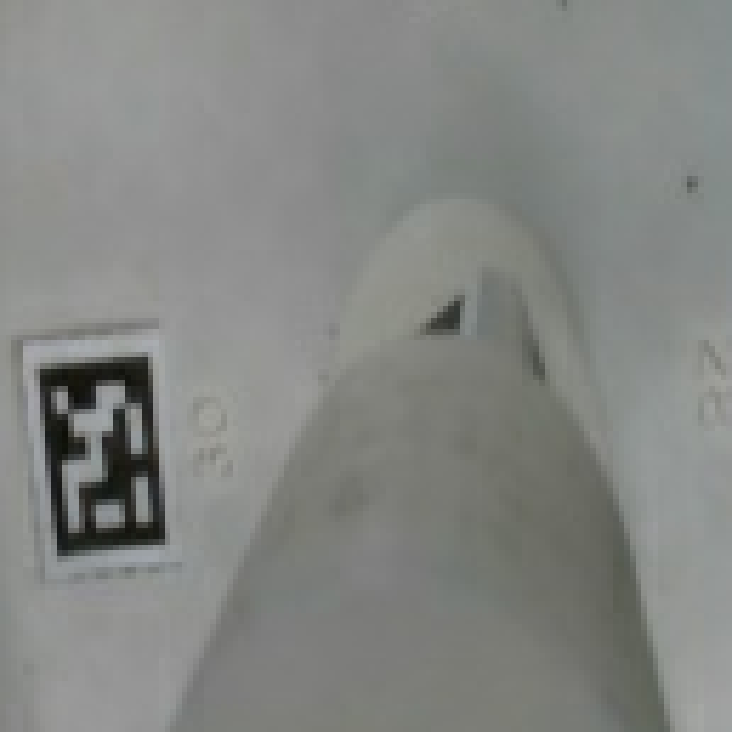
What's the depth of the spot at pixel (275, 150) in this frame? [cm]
14.8 centimeters.
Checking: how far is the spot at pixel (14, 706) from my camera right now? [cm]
16.6 centimeters.
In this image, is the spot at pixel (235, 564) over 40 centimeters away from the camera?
No.
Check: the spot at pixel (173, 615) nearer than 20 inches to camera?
Yes.
